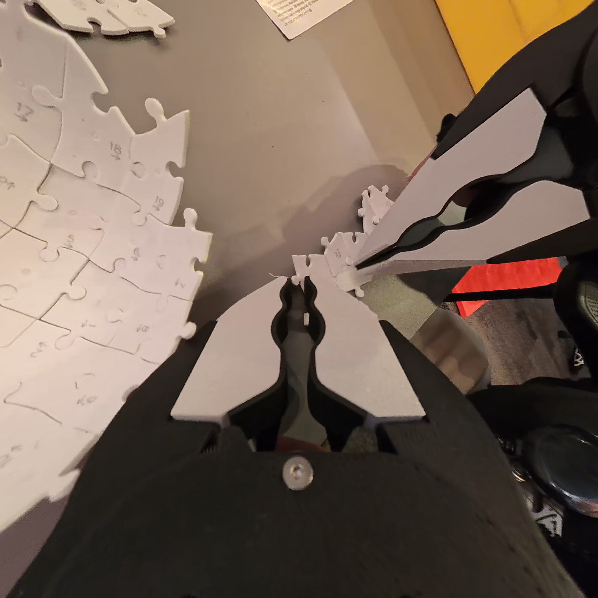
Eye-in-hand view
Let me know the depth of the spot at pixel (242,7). 0.159 m
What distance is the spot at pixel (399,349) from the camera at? 0.082 m
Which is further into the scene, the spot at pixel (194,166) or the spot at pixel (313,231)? The spot at pixel (313,231)
